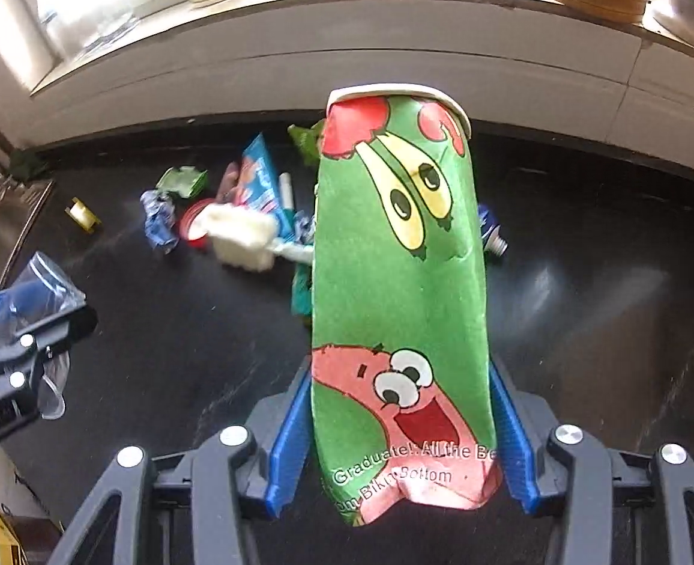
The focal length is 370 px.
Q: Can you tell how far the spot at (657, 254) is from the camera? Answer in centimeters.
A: 26.0
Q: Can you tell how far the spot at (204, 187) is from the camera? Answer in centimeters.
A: 41.0
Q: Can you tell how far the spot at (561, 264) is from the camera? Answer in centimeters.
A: 28.1
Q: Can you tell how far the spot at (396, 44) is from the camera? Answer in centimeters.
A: 27.0
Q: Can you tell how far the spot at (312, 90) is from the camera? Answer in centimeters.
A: 34.4
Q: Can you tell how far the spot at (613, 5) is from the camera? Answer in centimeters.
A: 15.6
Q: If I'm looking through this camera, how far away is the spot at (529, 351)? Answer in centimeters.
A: 25.8
